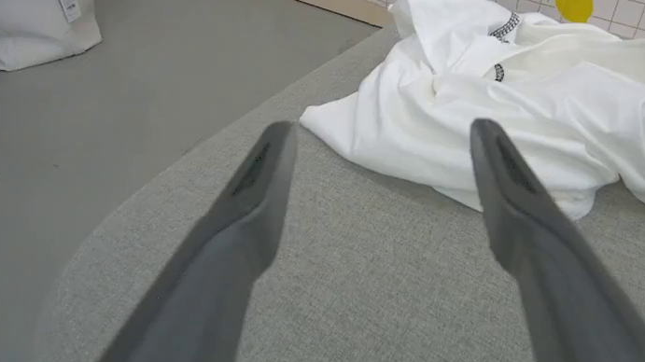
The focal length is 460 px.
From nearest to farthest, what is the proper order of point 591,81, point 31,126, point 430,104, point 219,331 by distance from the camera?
1. point 219,331
2. point 591,81
3. point 430,104
4. point 31,126

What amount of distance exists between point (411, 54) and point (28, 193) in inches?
33.05

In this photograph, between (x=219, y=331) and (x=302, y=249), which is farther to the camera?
(x=302, y=249)

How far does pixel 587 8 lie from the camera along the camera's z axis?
2.790 ft

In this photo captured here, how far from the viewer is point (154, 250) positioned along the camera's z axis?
0.928 ft

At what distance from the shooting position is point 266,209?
92 mm

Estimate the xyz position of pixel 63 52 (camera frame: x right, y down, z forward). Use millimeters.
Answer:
(-670, -333, 1194)

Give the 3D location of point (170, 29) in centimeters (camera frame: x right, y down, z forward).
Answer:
(-44.7, -44.6, 132.8)

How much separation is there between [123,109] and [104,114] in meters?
0.042

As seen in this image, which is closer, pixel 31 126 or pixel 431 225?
pixel 431 225

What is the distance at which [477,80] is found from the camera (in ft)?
0.814

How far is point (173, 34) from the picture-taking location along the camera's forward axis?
51.23 inches

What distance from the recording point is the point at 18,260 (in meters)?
0.785

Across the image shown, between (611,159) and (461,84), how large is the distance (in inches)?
3.45

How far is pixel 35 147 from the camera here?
0.981 metres

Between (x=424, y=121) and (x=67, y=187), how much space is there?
32.54 inches

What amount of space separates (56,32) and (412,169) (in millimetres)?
1185

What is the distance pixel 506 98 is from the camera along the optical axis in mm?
233

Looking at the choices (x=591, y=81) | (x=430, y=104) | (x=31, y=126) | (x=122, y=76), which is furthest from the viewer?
(x=122, y=76)

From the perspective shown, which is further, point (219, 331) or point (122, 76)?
point (122, 76)

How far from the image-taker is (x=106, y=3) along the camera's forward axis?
4.908ft

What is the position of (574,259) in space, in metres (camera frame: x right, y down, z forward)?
(0.040, 0.013, 0.073)

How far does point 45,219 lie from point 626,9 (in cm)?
114.9
